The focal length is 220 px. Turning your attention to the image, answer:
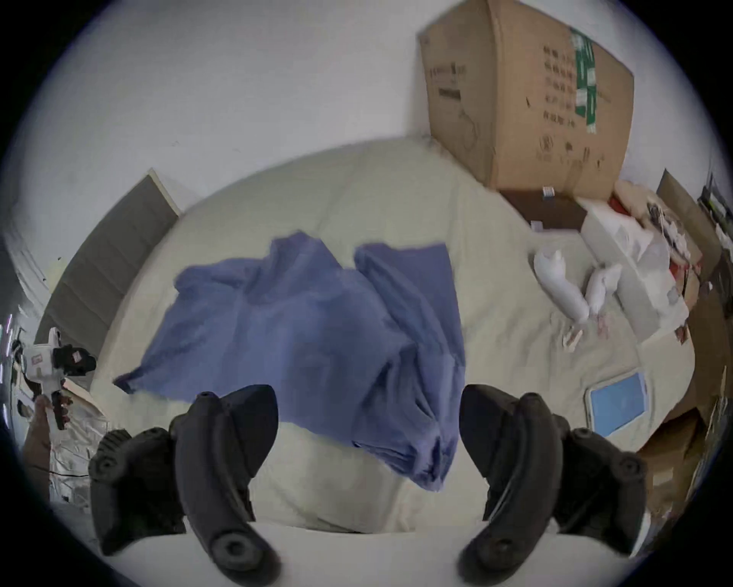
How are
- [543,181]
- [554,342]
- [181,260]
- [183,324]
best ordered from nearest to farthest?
[554,342] → [183,324] → [543,181] → [181,260]

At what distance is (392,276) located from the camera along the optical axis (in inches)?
11.70

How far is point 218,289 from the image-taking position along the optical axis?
1.252ft

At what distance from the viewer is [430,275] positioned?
0.306 meters

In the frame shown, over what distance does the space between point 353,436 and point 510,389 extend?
18.3 centimetres

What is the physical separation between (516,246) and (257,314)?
0.451 metres

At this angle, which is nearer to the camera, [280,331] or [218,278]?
[280,331]

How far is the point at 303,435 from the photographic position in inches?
8.26

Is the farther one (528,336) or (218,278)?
(218,278)

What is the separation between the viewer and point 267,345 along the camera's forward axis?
265 mm

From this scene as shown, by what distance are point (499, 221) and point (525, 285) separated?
0.158 m

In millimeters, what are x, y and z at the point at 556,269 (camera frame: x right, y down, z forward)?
(289, -38, 247)

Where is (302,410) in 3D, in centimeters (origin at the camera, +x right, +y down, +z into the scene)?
(-6.9, 12.7, 20.7)

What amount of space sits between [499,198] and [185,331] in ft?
2.382

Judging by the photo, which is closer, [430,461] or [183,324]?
[430,461]

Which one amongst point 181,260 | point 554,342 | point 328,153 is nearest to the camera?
point 554,342

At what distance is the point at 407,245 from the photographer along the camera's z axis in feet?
1.173

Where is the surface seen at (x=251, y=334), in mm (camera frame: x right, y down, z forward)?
(-170, 60, 289)

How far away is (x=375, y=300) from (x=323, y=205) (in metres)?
0.340

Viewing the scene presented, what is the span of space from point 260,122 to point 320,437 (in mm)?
1145

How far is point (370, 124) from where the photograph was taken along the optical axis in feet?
2.518

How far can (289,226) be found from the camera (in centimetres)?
47.1

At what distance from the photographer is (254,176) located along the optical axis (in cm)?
86.0
